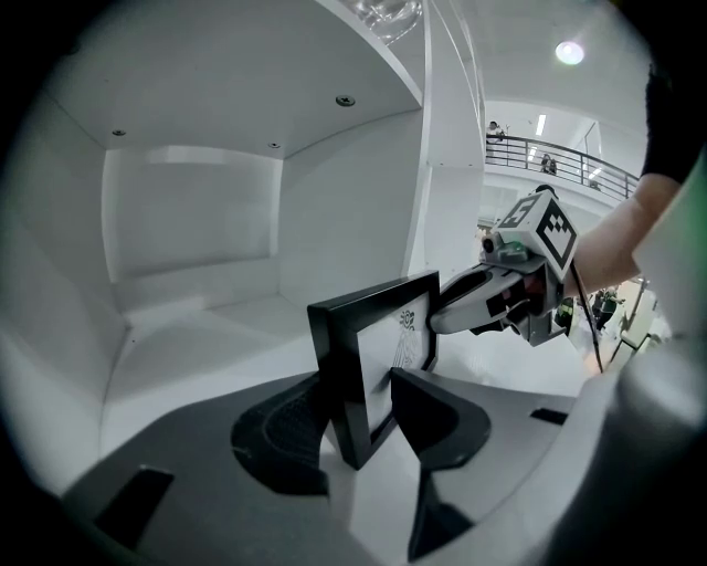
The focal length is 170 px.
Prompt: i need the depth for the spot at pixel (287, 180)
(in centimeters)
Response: about 21.3 cm

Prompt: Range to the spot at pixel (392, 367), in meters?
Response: about 0.100 m

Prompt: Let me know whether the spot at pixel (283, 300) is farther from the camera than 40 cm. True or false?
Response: false

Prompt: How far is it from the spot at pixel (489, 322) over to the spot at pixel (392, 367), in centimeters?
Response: about 10.8 cm

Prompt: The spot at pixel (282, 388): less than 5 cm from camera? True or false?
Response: false

